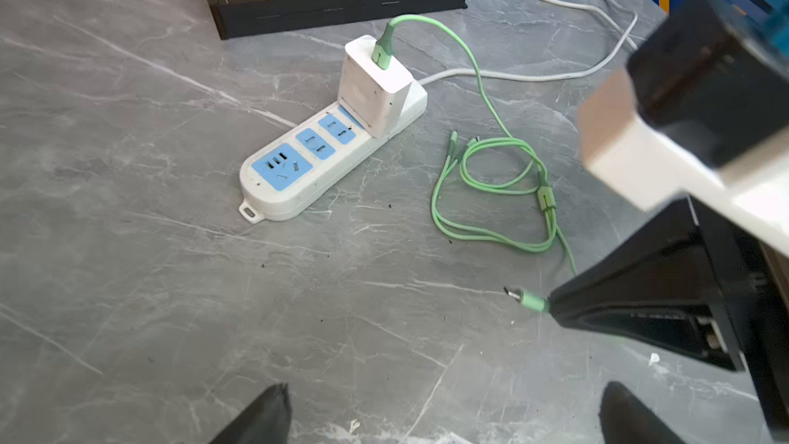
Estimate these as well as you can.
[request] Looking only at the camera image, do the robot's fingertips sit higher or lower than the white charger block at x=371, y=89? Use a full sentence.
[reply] In the camera image, the robot's fingertips appear lower than the white charger block at x=371, y=89.
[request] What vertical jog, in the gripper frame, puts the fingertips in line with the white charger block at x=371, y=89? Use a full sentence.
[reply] The tool-frame vertical offset from the gripper line to the white charger block at x=371, y=89 comes out to 3.4 cm up.
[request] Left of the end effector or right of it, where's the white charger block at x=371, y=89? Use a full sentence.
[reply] The white charger block at x=371, y=89 lies to the gripper's left.
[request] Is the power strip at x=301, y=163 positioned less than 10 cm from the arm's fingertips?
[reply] no
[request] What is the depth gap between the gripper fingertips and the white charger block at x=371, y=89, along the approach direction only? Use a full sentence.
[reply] The forward distance from the fingertips along the gripper's pointing direction to the white charger block at x=371, y=89 is 22.9 cm.
